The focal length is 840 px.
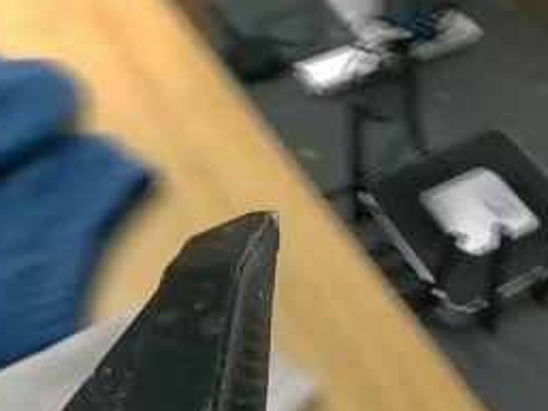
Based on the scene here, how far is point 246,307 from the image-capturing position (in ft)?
0.265

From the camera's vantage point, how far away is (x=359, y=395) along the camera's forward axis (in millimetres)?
277

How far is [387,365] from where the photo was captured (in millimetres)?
283

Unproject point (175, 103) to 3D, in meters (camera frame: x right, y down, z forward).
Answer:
(-0.042, -0.045, 0.368)

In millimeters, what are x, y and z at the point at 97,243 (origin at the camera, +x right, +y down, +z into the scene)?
(-65, 14, 319)

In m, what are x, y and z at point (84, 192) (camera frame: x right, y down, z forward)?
(-0.071, -0.005, 0.323)

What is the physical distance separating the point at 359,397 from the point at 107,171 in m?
0.129

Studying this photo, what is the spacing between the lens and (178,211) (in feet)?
1.080

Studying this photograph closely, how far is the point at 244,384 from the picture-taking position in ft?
0.254

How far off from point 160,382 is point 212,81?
0.311 m

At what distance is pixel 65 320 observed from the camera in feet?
0.944

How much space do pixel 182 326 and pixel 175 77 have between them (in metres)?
0.312

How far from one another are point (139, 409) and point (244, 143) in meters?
0.284

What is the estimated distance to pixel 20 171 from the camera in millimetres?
336

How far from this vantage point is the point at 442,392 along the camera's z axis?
0.903 feet

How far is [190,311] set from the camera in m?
0.077

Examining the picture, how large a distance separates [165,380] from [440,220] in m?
1.008
